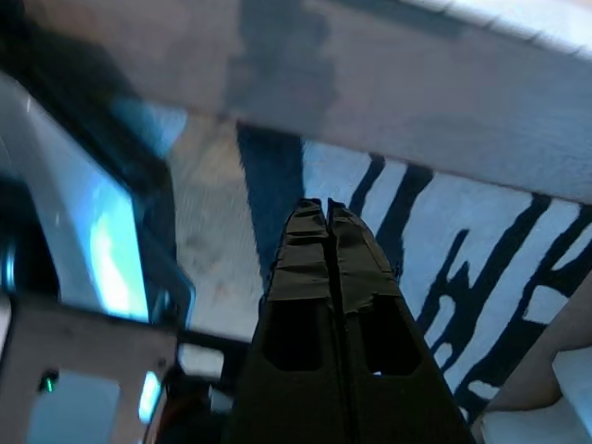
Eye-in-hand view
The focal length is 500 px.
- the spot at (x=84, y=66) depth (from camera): 63.4 centimeters.
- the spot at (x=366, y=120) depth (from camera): 68.3 centimeters.
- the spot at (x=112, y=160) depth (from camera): 46.9 centimeters.
